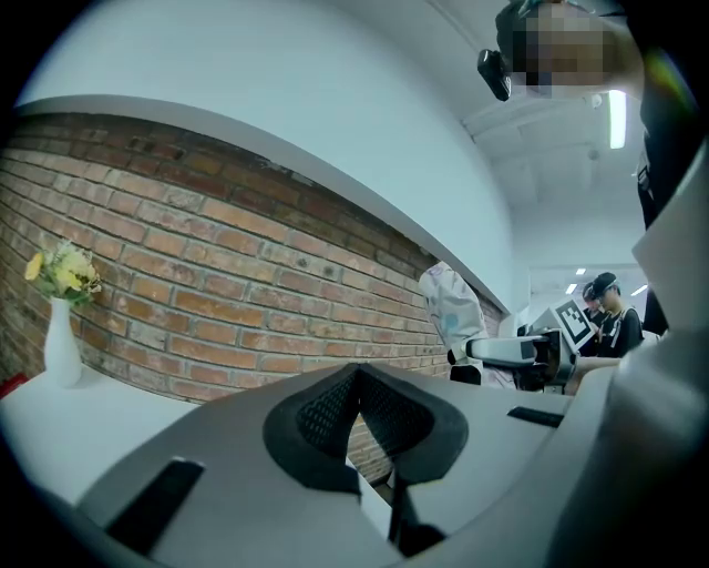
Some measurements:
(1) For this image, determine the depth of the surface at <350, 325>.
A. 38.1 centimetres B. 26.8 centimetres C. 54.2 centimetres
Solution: C. 54.2 centimetres
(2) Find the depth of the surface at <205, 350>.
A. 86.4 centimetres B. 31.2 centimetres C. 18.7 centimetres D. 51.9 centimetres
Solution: B. 31.2 centimetres
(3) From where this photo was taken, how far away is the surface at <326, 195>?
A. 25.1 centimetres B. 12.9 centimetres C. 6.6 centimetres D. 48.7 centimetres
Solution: D. 48.7 centimetres
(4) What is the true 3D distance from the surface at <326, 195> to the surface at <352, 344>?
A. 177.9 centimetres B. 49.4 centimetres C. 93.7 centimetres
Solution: B. 49.4 centimetres
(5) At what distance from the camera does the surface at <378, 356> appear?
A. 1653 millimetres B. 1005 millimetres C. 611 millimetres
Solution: C. 611 millimetres
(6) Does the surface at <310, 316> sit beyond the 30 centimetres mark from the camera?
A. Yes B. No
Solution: A. Yes
